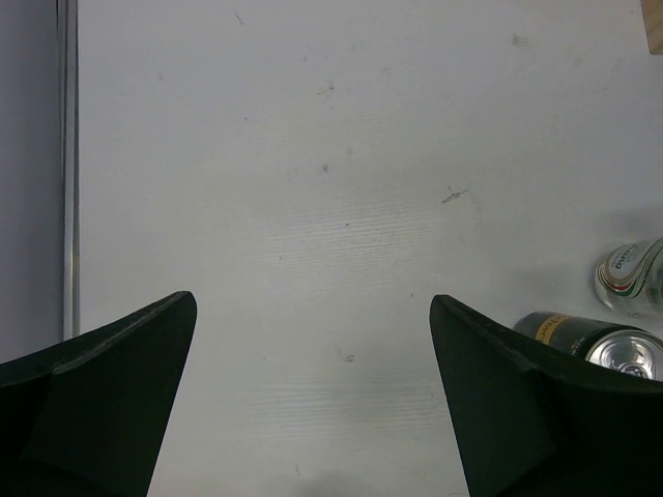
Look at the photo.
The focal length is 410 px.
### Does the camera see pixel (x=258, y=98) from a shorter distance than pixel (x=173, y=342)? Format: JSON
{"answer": false}

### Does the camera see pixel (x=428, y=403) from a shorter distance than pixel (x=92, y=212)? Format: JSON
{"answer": true}

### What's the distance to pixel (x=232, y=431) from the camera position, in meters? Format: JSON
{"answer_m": 0.399}

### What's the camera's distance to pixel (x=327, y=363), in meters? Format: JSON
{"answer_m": 0.394}

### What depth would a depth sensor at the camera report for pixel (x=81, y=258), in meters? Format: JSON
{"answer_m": 0.441}

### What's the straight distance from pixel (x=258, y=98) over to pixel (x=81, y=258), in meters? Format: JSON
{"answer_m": 0.261}

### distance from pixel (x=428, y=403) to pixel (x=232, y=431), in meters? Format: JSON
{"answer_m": 0.193}

